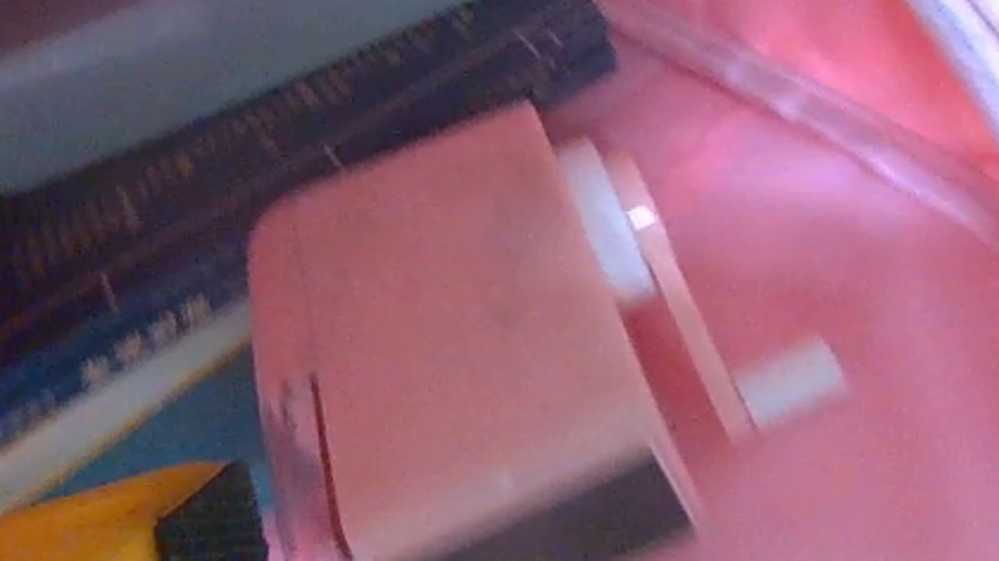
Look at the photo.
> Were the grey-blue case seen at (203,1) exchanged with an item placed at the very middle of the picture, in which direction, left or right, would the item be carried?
left
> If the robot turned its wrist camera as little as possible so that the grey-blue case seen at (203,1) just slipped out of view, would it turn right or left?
right
